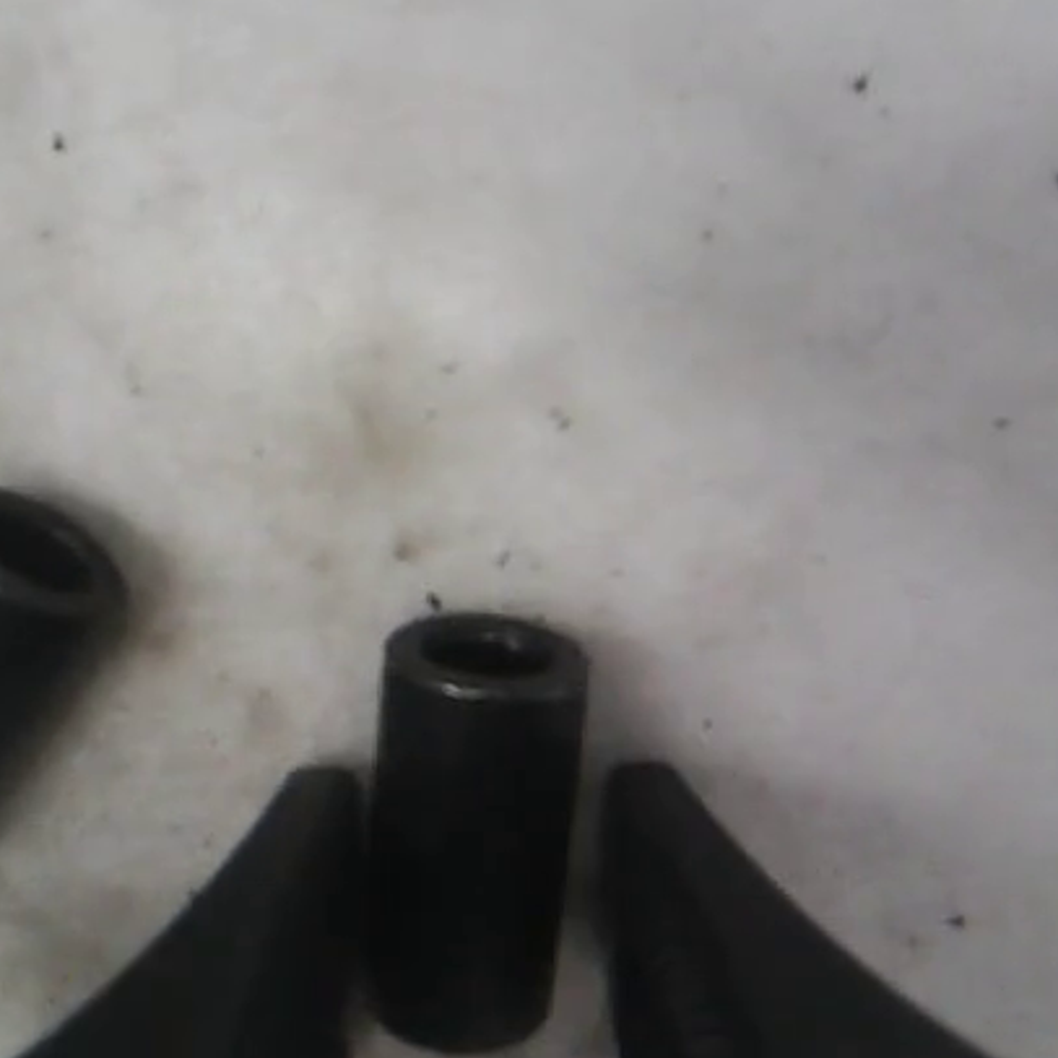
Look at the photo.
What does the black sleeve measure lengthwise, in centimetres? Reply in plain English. I'd say 3.8 centimetres.
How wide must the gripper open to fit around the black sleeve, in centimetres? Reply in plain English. Around 1.7 centimetres across.
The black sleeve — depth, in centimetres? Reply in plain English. About 10.4 centimetres.
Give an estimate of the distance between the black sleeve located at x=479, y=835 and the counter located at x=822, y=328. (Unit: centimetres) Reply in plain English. Roughly 5.3 centimetres.
